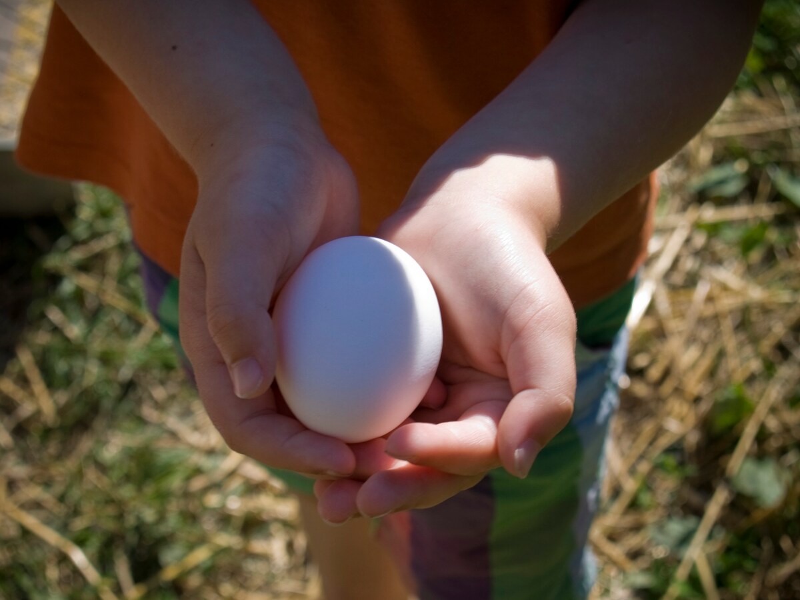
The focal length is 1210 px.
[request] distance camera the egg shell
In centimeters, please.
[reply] Roughly 32.3 centimetres
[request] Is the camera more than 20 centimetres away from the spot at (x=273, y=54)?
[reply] Yes
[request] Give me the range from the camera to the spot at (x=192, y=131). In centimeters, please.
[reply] Roughly 34.4 centimetres
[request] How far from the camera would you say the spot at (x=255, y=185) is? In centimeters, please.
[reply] Roughly 31.1 centimetres
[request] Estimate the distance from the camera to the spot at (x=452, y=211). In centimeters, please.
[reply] Roughly 32.1 centimetres
